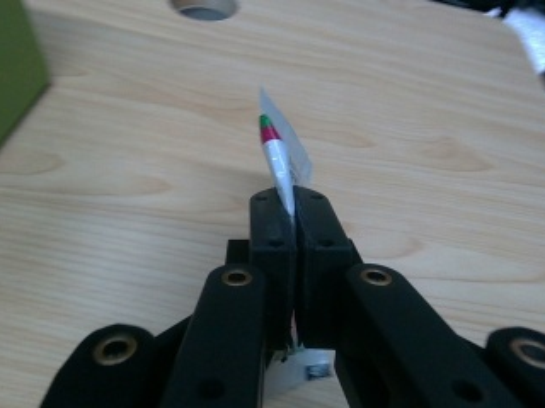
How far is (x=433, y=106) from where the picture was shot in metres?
0.241

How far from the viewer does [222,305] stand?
65mm

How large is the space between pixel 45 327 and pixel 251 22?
8.97 inches

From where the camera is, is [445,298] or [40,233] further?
[445,298]

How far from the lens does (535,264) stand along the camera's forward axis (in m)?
0.182

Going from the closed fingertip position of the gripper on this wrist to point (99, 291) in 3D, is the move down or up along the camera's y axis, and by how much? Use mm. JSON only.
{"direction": "down", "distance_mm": 24}

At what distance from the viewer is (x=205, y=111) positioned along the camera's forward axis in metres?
0.200

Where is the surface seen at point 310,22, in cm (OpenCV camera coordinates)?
(2.8, -13.4, 27.4)

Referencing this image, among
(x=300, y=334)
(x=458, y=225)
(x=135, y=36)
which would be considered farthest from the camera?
(x=135, y=36)

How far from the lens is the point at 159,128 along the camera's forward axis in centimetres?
18.6

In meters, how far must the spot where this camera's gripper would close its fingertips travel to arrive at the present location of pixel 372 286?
0.044

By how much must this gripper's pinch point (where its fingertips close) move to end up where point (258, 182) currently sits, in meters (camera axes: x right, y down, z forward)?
(-0.008, -0.019, 0.066)

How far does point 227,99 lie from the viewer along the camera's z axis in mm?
208

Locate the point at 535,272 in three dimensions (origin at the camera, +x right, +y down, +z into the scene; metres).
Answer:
(0.122, 0.032, 0.179)

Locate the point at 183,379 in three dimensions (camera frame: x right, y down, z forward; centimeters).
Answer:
(-1.2, 2.4, 4.9)

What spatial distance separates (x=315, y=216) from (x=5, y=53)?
15.4 cm

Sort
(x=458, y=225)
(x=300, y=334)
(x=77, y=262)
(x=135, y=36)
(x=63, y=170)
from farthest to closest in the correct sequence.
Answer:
(x=135, y=36), (x=458, y=225), (x=63, y=170), (x=77, y=262), (x=300, y=334)

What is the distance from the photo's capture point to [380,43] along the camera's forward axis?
0.902 ft

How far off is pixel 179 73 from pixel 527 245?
0.205m

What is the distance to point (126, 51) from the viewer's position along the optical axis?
216 millimetres

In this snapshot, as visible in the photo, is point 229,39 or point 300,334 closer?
point 300,334

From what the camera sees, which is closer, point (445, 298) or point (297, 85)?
point (445, 298)

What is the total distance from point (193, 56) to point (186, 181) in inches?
3.85

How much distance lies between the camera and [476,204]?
0.198 m

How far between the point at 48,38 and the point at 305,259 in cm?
22.1

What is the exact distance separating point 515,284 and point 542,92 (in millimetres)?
175

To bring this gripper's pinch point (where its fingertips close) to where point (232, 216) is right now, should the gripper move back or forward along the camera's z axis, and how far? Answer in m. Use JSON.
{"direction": "forward", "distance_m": 0.051}
